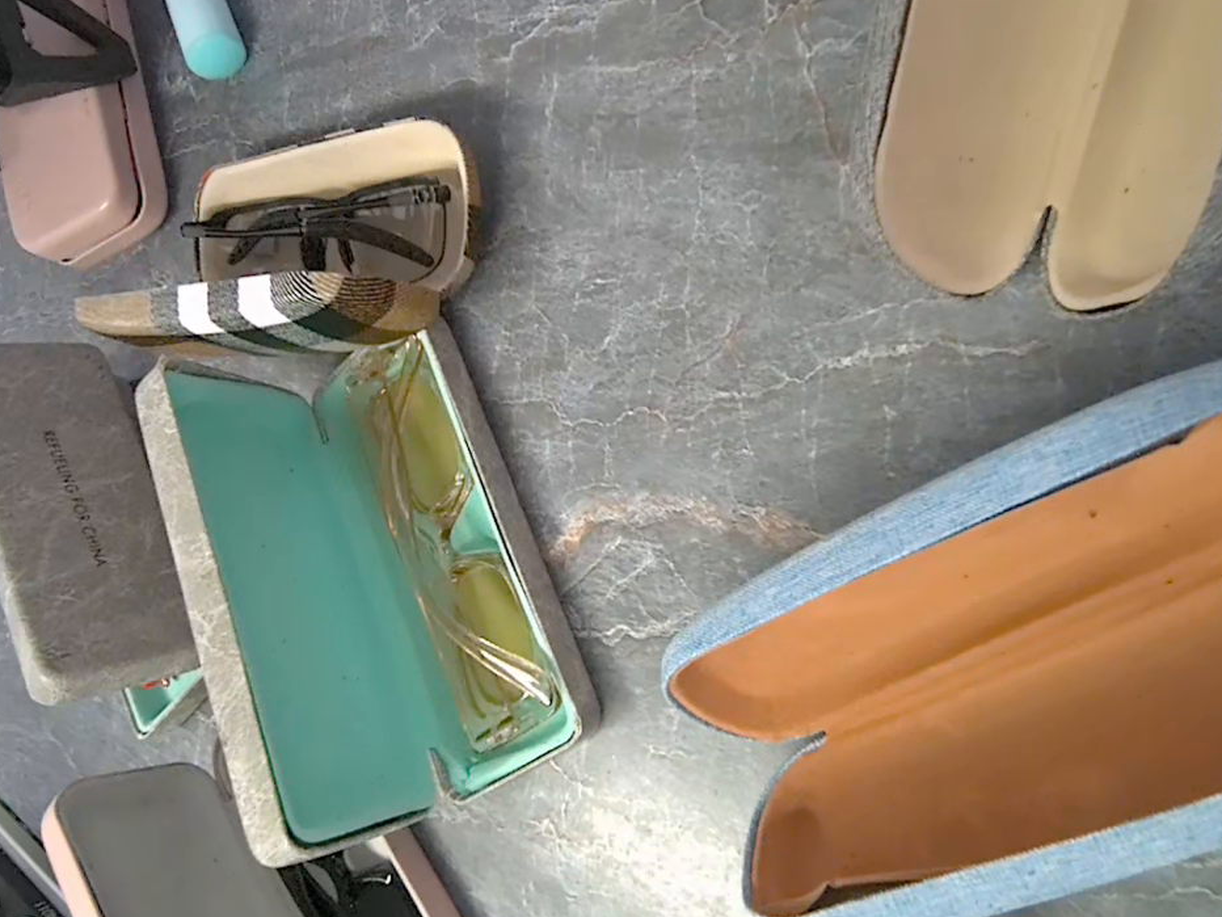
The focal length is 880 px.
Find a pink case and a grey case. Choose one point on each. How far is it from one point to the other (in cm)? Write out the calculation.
Pink case: at (85, 184), depth ≈ 38.3 cm
Grey case: at (33, 403), depth ≈ 37.8 cm
Difference in the image plane ≈ 9.1 cm
Depth difference = 38.3 - 37.8 = 0.5 cm
Distance = sqrt(difference in the image plane^2 + depth difference^2) = sqrt(9.1^2 + 0.5^2) = 9.1 cm
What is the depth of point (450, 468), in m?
0.313
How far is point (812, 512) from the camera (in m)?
0.261
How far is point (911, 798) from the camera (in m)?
0.229
